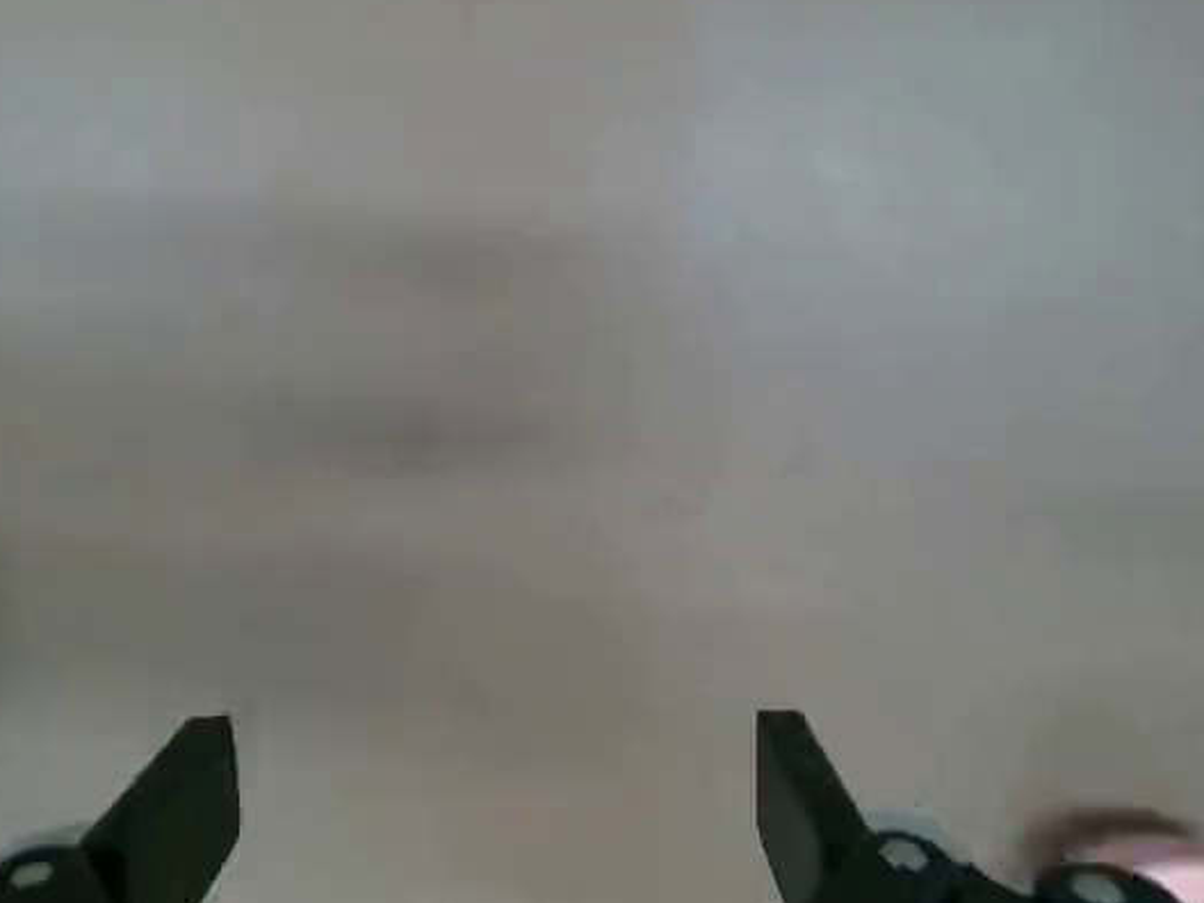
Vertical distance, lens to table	447 mm.
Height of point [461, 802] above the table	0 mm.
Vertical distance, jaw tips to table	309 mm.
